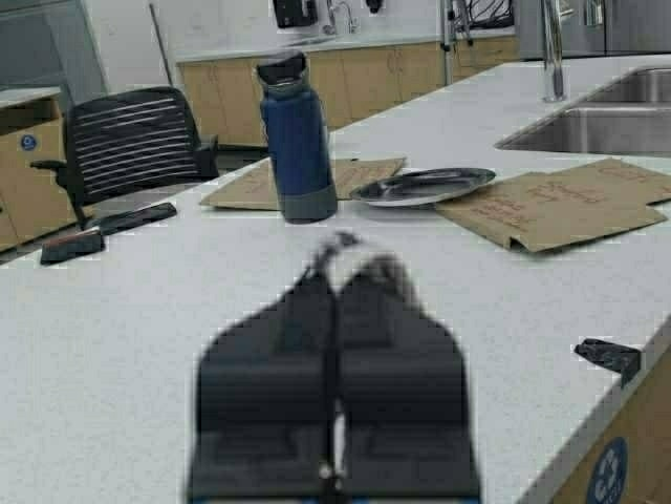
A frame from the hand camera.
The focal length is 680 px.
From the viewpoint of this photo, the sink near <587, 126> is 1.334 m away.
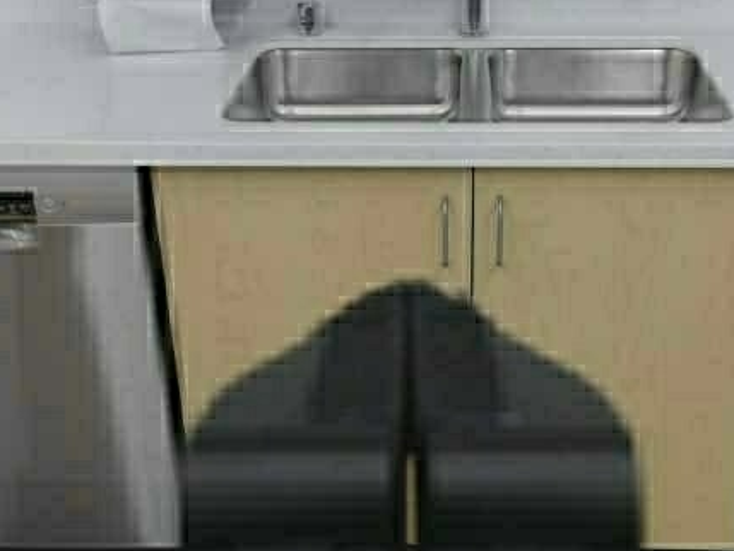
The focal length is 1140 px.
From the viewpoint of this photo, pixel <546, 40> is 1.857 m away.
